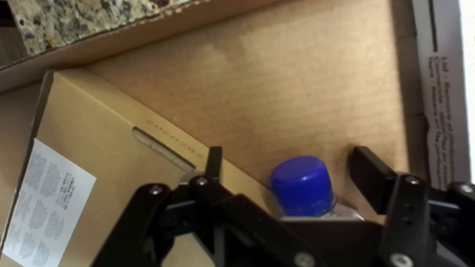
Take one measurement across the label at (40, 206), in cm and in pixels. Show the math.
Actual size ~ 4.6 cm
Endpoints: (18, 197), (77, 222)
Apparent size = sqrt((77 - 18)**2 + (222 - 197)**2) = 64 px
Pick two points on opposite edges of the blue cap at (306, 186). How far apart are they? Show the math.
Actual size ~ 3.3 cm
Endpoints: (274, 194), (330, 181)
Apparent size = sqrt((330 - 274)**2 + (194 - 181)**2) = 57 px
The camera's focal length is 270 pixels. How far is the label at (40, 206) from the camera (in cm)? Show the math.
Depth = focal length * actual size / apparent size = 270 * 4.6 / 64 = 19.4 cm
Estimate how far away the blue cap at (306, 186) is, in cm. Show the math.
Depth = focal length * actual size / apparent size = 270 * 3.3 / 57 = 15.6 cm
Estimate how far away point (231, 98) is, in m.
0.174
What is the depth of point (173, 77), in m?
0.178
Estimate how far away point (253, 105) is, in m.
0.172
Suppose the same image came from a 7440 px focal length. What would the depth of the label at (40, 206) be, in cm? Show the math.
Depth = focal length * actual size / apparent size = 7440 * 4.6 / 64 = 534.8 cm
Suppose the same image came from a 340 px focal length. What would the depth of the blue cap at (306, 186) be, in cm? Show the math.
Depth = focal length * actual size / apparent size = 340 * 3.3 / 57 = 19.7 cm
